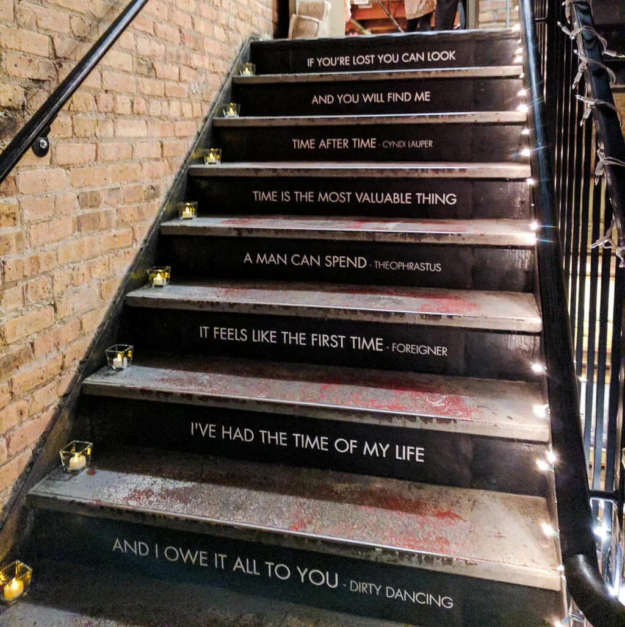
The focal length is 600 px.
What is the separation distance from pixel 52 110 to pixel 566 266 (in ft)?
5.25

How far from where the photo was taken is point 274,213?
2.46 metres

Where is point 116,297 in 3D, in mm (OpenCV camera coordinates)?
(-658, -54, 2020)

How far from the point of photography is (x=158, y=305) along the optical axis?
2.02 m

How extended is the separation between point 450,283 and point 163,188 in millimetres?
1143

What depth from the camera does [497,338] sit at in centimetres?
178

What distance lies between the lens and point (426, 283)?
2090 millimetres

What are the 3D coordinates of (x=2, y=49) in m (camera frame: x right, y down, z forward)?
(-0.76, -0.65, 1.47)

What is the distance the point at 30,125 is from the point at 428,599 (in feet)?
4.89

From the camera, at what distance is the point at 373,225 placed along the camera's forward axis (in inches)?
86.0

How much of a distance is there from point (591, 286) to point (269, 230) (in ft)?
3.54

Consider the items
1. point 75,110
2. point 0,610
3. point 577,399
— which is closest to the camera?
point 577,399

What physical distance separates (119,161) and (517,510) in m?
1.61

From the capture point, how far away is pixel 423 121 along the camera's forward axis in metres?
2.46

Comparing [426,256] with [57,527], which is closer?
[57,527]

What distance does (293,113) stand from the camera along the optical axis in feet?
9.39

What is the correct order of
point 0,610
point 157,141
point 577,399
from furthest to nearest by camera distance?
point 157,141 → point 0,610 → point 577,399

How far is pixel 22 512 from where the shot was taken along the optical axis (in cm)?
159

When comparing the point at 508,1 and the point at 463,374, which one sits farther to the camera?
the point at 508,1

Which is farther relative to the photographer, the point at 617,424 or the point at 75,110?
the point at 75,110

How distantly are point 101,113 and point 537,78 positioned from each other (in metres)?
1.31

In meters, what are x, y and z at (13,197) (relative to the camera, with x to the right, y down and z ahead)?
(-0.76, -0.30, 1.52)

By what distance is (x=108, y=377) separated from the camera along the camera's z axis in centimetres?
185
